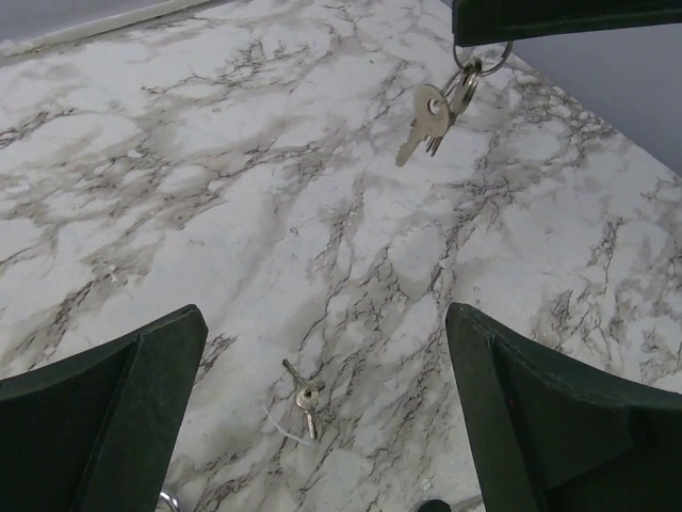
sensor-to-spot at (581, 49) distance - 22.0 inches
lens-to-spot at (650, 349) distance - 14.9 inches
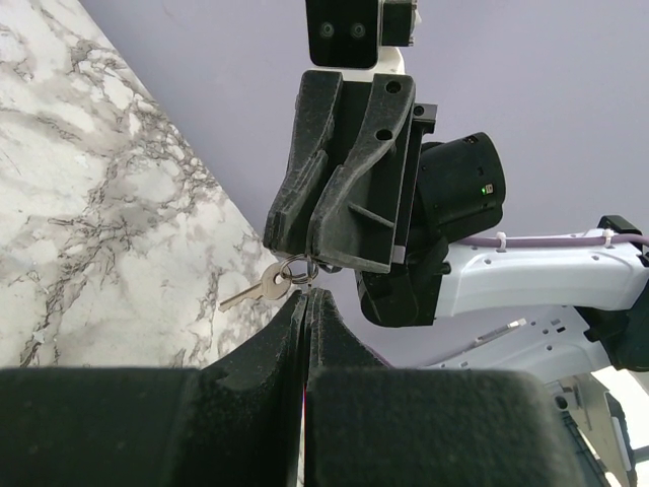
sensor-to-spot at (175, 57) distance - 21.4 inches
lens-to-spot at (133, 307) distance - 13.3 inches
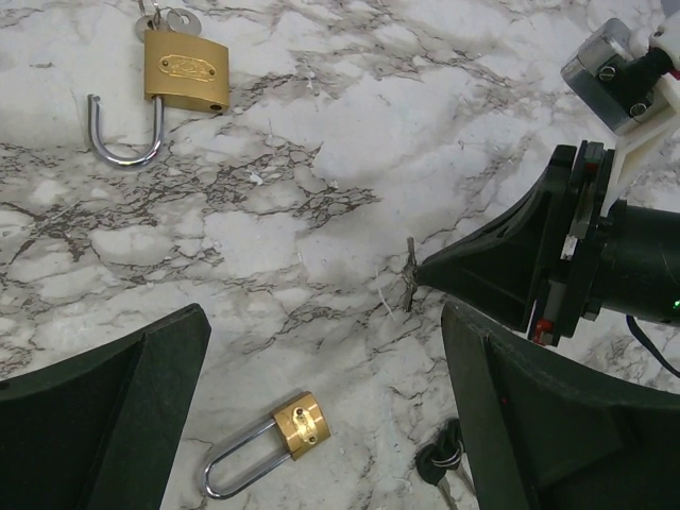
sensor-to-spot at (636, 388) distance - 3.0 inches
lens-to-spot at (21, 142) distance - 8.4 inches
